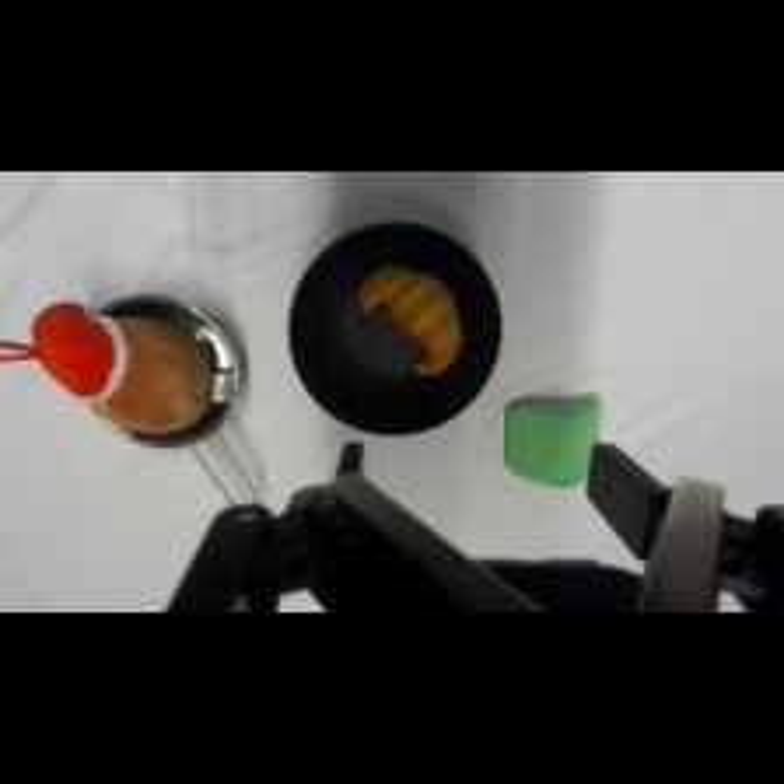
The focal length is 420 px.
How wide is the green triangle where the fingers would close on it?
about 8.8 cm
I want to know how far the green triangle at (551,439) is from the small metal pan at (208,358).
about 33.4 cm
